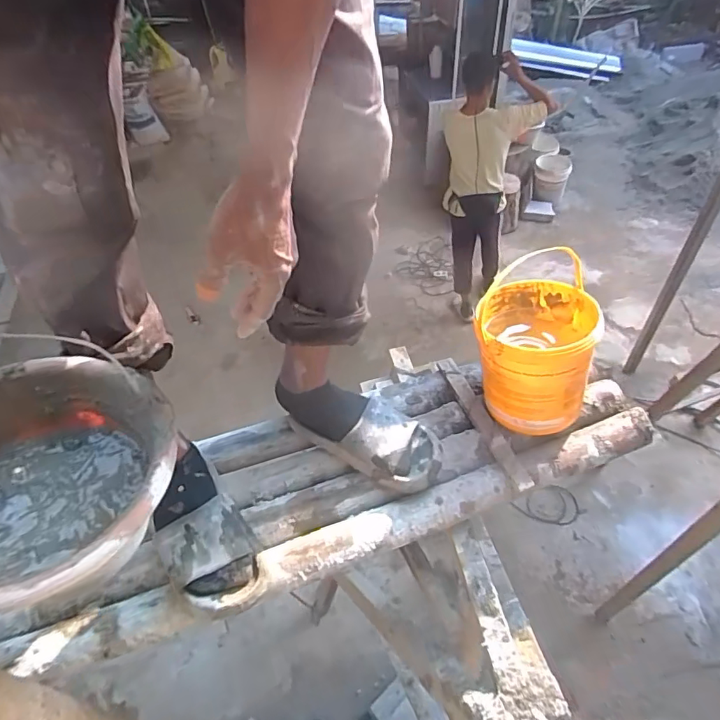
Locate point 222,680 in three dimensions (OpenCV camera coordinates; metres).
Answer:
(-0.626, 1.467, 2.442)

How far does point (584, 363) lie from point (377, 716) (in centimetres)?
212.3

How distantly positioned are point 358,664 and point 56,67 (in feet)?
8.417

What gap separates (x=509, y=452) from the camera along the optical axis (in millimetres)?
811

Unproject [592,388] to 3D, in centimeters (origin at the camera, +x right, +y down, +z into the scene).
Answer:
(42.4, 5.0, 88.5)

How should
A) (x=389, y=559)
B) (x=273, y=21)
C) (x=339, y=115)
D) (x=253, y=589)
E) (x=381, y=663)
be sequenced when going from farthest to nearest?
(x=389, y=559), (x=381, y=663), (x=253, y=589), (x=339, y=115), (x=273, y=21)

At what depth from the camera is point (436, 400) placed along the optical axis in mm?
937

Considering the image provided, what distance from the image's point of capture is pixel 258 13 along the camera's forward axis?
35.9 cm

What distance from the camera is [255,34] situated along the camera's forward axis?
14.49 inches

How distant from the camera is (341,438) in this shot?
2.773ft

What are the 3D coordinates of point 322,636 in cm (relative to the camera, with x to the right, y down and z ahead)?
(-16.9, 131.4, 249.4)

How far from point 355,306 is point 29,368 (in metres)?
0.393

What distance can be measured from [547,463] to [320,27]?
0.705 m

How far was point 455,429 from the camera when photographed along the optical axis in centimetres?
88.2

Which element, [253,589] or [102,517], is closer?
[102,517]

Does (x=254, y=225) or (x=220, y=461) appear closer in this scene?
(x=254, y=225)

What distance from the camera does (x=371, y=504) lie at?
80.9cm

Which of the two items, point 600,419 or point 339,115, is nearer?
point 339,115

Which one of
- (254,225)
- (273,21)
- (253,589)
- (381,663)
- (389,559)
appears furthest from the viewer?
(389,559)

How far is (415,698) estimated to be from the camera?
4.826ft

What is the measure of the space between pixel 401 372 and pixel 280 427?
0.291 meters

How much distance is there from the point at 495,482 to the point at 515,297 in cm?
31.7

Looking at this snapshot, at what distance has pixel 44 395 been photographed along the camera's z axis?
0.606m
